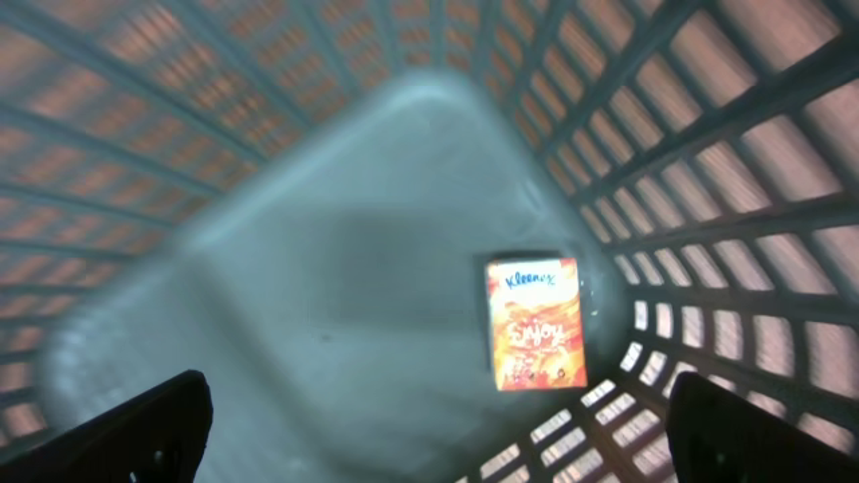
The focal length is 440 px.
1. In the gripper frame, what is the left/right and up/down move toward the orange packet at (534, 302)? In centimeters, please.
right 6 cm / down 7 cm
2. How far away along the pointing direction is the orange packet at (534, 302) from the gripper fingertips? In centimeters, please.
14 cm
